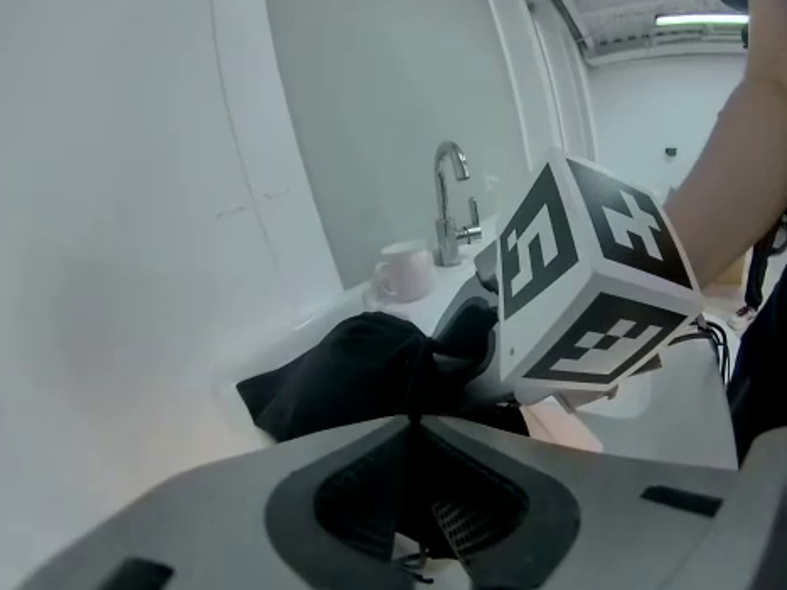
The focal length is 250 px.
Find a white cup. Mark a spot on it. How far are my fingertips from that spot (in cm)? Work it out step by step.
Where the fingertips would meet: pixel (427, 409), depth ≈ 11.0 cm
White cup: pixel (401, 275), depth ≈ 43.5 cm
Forward = object depth − fingertip depth = 43.5 − 11.0 = 32.5 cm
Right of the fingertips ≈ -2.1 cm
Down from the fingertips ≈ -8.3 cm
Total distance = √(forward² + right² + down²) = √(32.5² + (-2.1)² + (-8.3)²) = 33.6 cm
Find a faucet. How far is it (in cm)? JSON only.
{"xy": [450, 233], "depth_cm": 55.7}
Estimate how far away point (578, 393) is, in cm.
12.0
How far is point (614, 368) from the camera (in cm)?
9.2
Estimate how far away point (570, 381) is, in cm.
9.9
